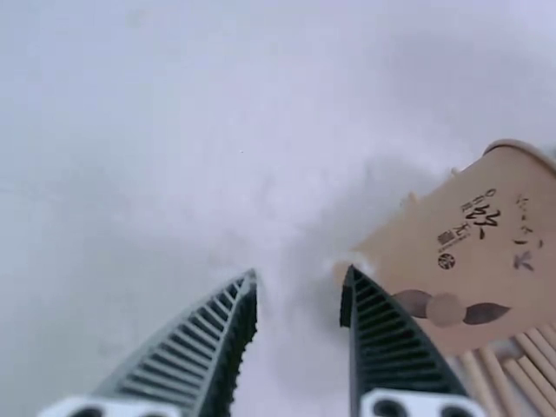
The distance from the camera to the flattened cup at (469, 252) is 11.8 centimetres.
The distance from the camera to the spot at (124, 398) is 8.1 centimetres.
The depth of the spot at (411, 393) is 8.1 centimetres.
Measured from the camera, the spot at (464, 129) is 20.2 centimetres away.
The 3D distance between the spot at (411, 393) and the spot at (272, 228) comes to 11.7 centimetres.
